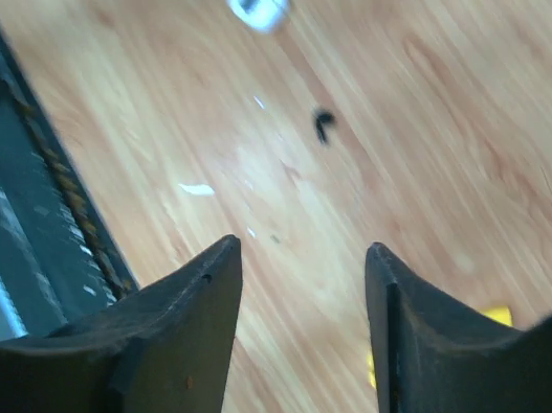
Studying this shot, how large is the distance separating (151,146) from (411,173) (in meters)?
0.265

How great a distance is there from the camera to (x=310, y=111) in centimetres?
42.3

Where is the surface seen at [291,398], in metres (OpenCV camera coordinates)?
(0.016, 0.186, 0.438)

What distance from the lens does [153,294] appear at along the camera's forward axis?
0.100m

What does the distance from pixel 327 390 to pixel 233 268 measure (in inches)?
13.08

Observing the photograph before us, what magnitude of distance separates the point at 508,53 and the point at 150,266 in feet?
1.310

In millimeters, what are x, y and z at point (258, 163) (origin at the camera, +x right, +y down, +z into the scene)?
(-16, -42, 441)

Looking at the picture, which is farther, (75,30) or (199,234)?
(75,30)

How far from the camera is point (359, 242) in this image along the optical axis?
16.24 inches

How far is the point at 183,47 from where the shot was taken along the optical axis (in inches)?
18.21

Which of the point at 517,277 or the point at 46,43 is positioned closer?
the point at 517,277

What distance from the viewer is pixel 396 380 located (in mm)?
88

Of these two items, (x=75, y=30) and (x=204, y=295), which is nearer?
(x=204, y=295)

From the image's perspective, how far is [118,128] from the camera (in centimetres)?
48.9

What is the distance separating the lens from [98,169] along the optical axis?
49.8 cm

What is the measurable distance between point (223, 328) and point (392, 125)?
1.038 feet

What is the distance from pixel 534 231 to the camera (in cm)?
36.4

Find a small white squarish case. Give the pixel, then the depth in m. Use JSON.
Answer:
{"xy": [255, 0], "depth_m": 0.413}
